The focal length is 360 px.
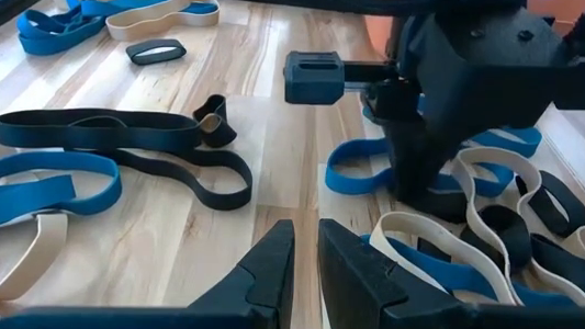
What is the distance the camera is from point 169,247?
21.2 centimetres

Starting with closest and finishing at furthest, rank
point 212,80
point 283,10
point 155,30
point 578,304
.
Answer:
point 578,304 < point 212,80 < point 155,30 < point 283,10

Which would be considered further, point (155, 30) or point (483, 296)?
point (155, 30)

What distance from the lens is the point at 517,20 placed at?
170 millimetres

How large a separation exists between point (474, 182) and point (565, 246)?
69 mm

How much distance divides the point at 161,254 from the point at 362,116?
0.219 m

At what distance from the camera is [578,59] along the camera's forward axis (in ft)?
0.492

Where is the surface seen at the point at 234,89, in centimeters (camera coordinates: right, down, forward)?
(-5.8, -7.4, 35.3)

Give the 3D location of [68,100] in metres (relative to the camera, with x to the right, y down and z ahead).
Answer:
(-0.201, -0.058, 0.310)

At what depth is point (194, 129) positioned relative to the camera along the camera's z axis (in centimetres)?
25.8

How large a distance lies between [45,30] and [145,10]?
0.369ft

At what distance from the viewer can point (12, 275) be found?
0.166 m

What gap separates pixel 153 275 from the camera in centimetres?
19.7

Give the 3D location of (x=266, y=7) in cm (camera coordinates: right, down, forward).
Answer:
(-3.9, -23.1, 52.7)

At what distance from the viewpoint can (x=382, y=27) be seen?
0.415 metres

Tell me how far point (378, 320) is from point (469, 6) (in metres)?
0.172

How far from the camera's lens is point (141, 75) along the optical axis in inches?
13.91

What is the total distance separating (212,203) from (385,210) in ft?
0.400

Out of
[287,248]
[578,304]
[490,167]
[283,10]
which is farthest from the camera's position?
[283,10]

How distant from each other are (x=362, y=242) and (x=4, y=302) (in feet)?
0.630

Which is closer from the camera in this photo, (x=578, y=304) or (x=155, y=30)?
(x=578, y=304)

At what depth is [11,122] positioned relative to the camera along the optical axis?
249 mm

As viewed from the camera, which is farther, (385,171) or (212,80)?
(212,80)
